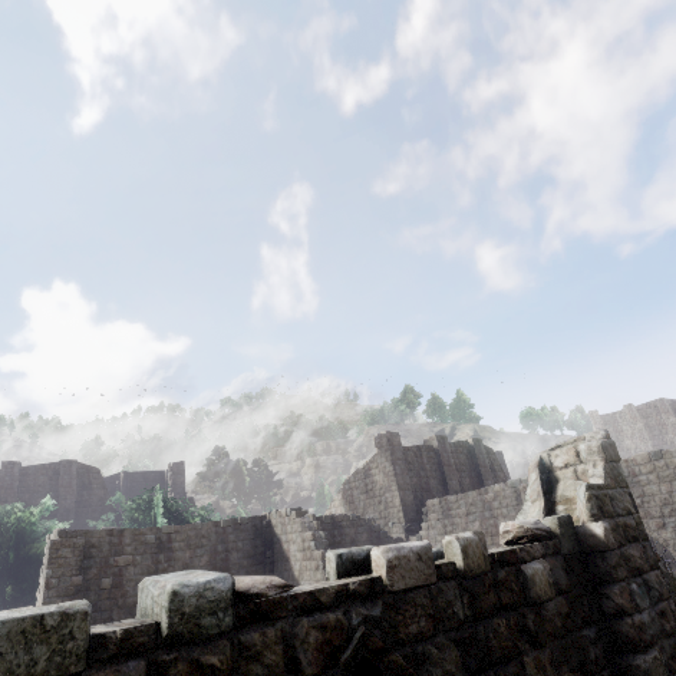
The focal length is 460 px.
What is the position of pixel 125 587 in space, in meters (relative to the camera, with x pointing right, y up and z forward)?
(-9.28, -10.97, 18.94)

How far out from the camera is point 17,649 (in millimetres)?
2327

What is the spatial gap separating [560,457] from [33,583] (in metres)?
32.9

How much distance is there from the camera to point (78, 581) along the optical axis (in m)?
17.7

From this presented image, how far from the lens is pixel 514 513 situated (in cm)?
2329

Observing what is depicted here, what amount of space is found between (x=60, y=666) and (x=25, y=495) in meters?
43.1

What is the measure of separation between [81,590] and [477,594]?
19676 mm

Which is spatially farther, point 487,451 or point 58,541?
point 487,451

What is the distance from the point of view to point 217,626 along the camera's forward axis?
2.95m

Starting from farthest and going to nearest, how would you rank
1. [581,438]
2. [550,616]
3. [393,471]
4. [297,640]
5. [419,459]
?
[419,459] → [393,471] → [581,438] → [550,616] → [297,640]

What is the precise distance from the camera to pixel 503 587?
15.9 feet

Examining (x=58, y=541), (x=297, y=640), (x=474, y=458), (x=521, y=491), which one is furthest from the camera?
(x=474, y=458)

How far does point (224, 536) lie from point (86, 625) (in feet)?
72.2

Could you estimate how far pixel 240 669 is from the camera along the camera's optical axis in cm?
301

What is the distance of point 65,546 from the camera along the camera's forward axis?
17941 millimetres

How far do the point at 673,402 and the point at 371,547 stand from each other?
280 ft

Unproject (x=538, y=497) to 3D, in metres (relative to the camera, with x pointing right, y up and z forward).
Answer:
(3.14, -2.56, 7.33)

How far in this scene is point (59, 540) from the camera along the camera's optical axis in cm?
1791

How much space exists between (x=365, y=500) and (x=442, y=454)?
6.67m

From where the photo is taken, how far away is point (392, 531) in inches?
1158

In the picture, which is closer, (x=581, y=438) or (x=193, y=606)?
(x=193, y=606)

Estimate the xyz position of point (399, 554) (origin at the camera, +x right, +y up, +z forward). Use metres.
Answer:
(0.55, -1.98, 4.10)

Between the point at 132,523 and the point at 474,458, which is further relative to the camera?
the point at 474,458
